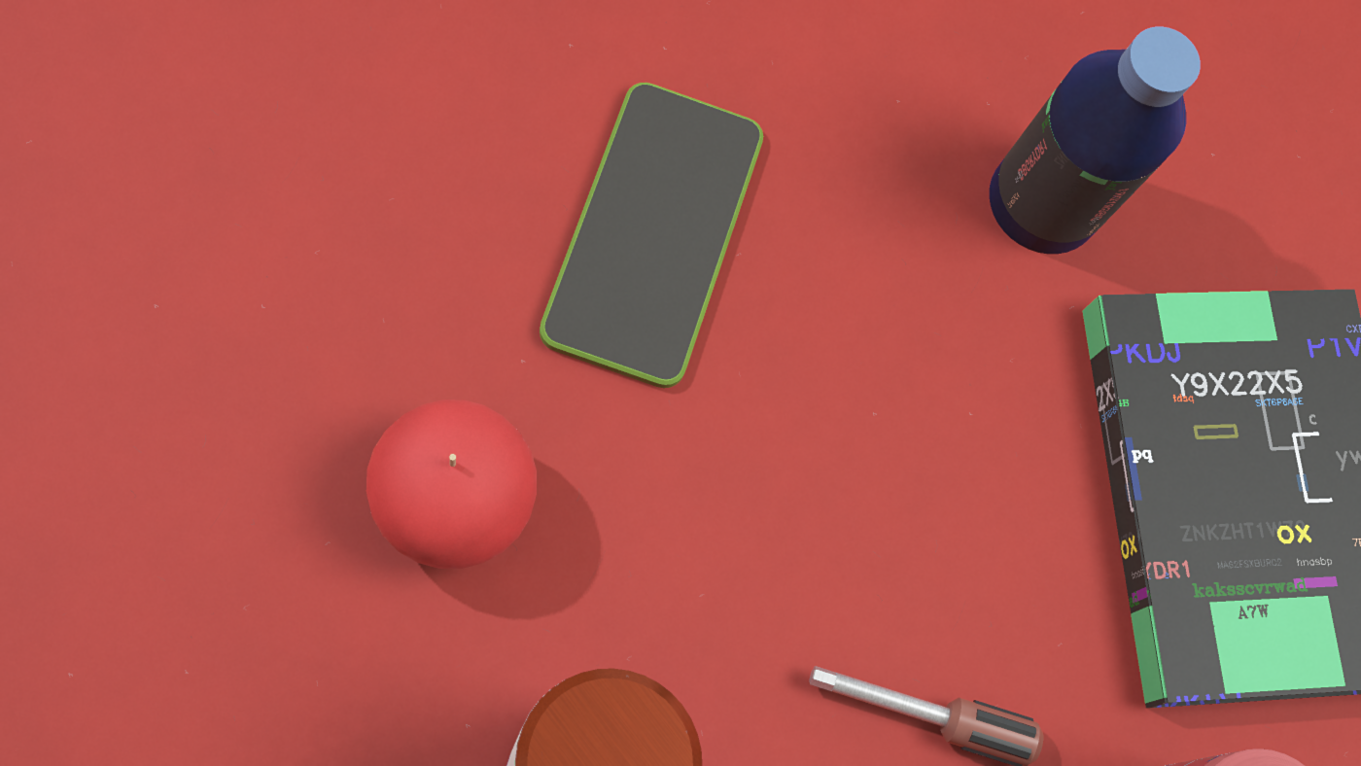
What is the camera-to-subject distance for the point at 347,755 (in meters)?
0.67

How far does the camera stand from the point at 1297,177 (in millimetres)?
817

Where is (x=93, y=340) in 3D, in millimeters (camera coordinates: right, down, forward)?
(-257, -19, 706)

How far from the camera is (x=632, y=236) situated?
74.8cm

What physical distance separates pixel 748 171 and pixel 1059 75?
17.6 centimetres

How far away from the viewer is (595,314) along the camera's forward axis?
2.407 feet

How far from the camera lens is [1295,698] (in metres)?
0.73

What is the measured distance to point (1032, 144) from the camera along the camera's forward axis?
73.1 centimetres

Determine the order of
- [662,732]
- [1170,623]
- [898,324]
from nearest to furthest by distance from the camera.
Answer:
[662,732] → [1170,623] → [898,324]

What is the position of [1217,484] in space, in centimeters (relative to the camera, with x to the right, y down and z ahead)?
(24.5, 4.6, 73.6)

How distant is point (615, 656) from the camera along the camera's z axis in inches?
27.39

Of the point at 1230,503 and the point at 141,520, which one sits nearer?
the point at 141,520

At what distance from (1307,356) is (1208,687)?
0.556ft

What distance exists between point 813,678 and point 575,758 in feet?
0.52

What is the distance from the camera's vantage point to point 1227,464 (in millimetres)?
740

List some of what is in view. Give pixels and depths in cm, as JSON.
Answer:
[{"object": "screwdriver", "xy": [954, 719], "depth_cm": 68.9}, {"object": "book", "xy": [1236, 488], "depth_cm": 73.7}]

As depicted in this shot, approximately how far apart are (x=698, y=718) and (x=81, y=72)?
407 millimetres

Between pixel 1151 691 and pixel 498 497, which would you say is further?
pixel 1151 691
